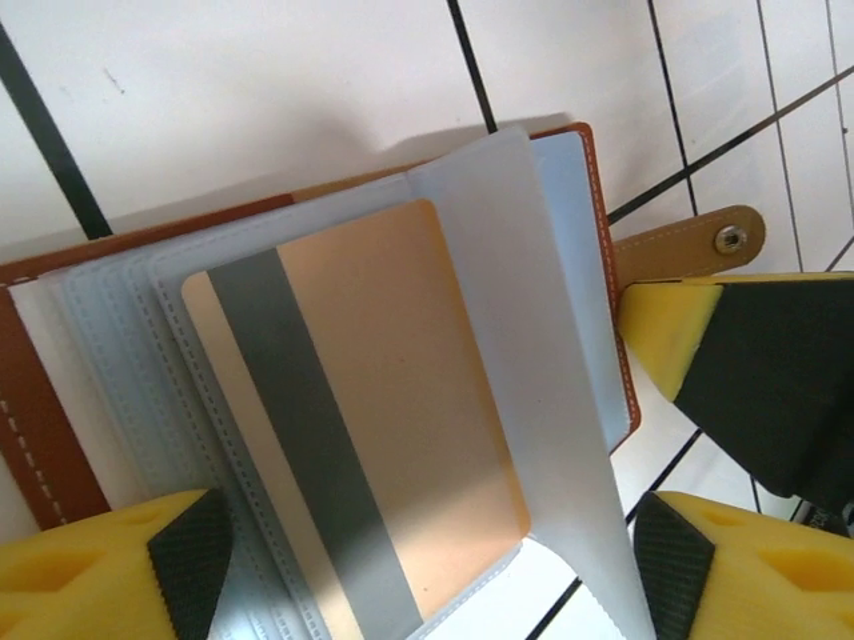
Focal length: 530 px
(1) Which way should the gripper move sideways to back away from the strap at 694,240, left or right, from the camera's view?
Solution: left
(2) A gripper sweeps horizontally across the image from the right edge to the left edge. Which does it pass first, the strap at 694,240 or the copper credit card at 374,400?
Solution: the strap
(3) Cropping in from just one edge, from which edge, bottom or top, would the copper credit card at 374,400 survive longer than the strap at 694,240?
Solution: top
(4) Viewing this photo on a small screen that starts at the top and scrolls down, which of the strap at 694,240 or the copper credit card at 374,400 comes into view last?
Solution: the copper credit card
